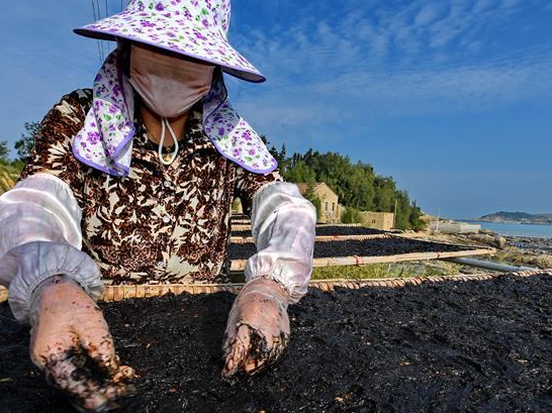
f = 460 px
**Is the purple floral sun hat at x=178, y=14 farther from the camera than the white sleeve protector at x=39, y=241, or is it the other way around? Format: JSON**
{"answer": "purple floral sun hat"}

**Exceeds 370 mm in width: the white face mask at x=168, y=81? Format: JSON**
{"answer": false}

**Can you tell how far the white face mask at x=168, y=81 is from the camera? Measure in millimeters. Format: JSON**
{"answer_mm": 880}

